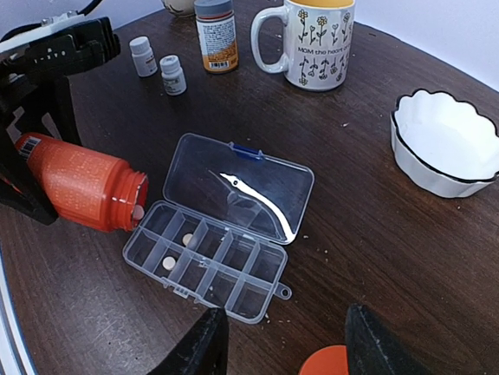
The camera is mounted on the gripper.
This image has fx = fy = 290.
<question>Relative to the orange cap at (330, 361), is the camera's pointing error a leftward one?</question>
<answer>yes</answer>
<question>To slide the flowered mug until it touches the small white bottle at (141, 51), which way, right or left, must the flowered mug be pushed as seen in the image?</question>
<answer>left</answer>
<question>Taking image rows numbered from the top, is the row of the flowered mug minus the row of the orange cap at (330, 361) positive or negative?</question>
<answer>negative</answer>
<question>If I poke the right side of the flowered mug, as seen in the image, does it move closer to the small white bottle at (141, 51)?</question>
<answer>yes</answer>
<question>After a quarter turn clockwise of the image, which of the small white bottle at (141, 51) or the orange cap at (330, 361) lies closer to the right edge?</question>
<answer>the small white bottle</answer>
